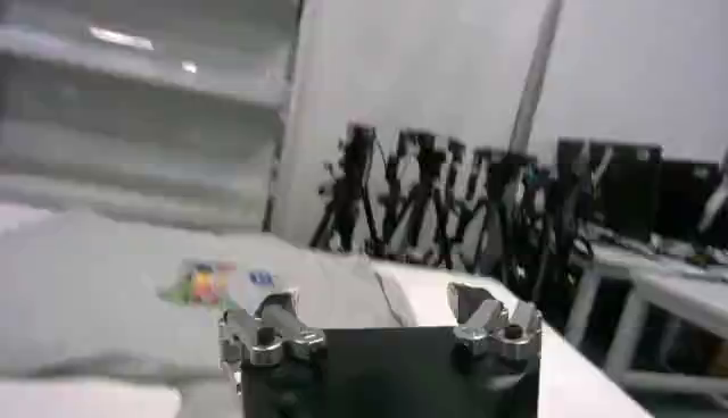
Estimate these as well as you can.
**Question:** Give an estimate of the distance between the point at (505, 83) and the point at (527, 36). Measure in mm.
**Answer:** ~224 millimetres

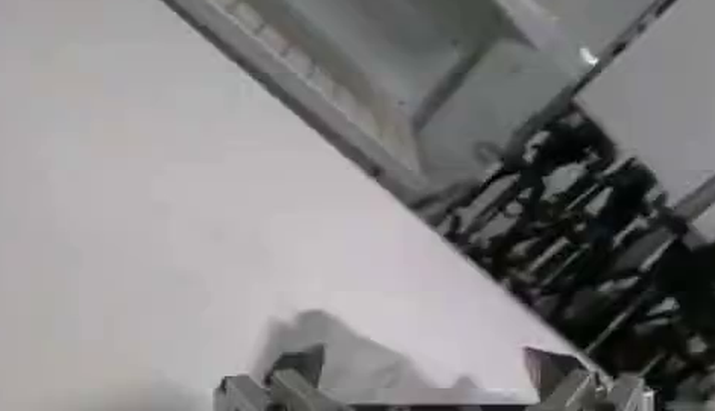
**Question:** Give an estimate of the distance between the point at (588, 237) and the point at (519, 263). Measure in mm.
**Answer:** ~191 millimetres

